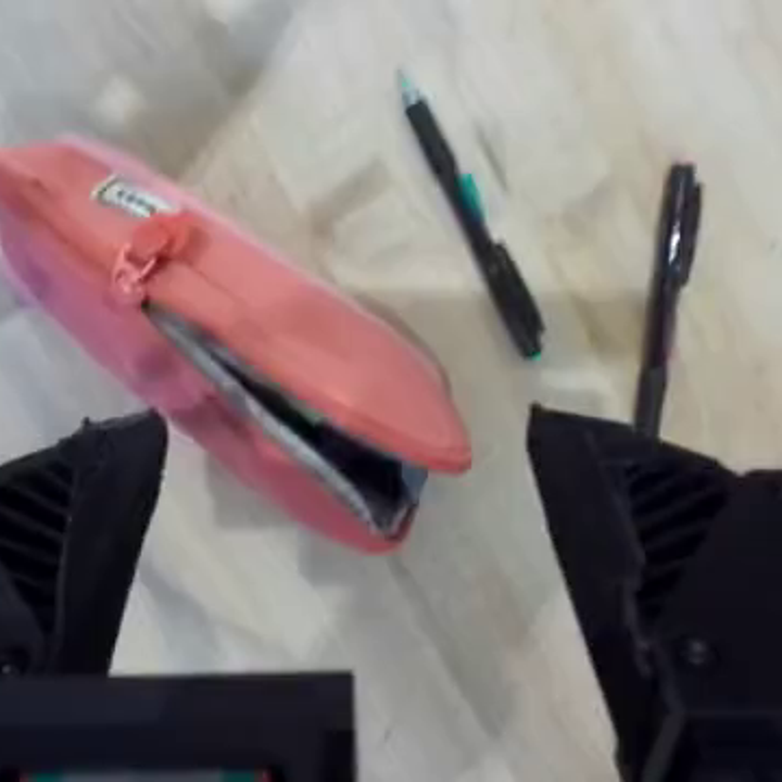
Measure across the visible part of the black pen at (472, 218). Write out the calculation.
Physical size ≈ 14.3 cm
Opposite edges: (400, 74), (539, 352)
Apparent size = √((539 - 400)² + (352 - 74)²) = 311 px
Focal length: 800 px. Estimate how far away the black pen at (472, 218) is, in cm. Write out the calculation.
Depth = focal length × physical size / apparent size = 800 × 14.3 / 311 = 36.8 cm
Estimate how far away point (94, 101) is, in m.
0.366
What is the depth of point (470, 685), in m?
0.401
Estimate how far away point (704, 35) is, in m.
0.360
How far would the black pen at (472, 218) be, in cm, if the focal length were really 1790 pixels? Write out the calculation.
Depth = focal length × physical size / apparent size = 1790 × 14.3 / 311 = 82.3 cm
